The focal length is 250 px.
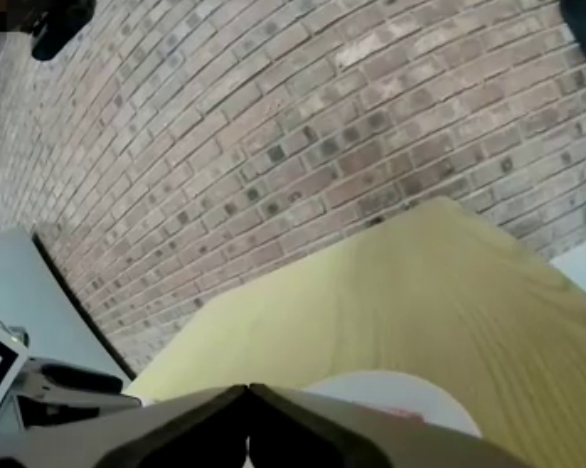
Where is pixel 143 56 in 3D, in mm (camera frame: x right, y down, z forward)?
(-447, -584, 640)

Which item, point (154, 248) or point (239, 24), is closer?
point (239, 24)

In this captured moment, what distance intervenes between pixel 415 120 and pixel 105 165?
1.022m

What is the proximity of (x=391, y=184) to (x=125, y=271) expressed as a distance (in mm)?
1059

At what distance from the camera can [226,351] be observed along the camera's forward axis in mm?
334

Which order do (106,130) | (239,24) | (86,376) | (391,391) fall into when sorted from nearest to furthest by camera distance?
(391,391)
(86,376)
(239,24)
(106,130)

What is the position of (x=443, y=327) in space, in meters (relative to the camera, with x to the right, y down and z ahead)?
(0.124, 0.072, 0.187)

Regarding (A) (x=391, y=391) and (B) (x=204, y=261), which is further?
(B) (x=204, y=261)

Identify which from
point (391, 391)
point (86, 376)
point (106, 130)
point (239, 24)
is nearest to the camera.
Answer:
point (391, 391)

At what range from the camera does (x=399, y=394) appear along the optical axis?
0.141m

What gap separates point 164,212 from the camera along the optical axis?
0.811m

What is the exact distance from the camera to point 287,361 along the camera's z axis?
250 mm

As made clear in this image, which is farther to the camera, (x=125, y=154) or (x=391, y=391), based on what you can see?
(x=125, y=154)

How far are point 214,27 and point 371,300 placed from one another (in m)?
0.784

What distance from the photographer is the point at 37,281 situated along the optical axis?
35.60 inches

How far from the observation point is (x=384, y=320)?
0.772 ft

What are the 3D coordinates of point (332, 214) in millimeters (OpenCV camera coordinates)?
(110, -54, 712)

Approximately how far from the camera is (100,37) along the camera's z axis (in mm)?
627

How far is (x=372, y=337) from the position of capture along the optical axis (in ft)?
0.729

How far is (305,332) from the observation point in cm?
28.7

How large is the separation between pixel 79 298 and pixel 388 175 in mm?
1589

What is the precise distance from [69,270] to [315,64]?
4.798 ft

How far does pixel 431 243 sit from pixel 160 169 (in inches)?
31.00
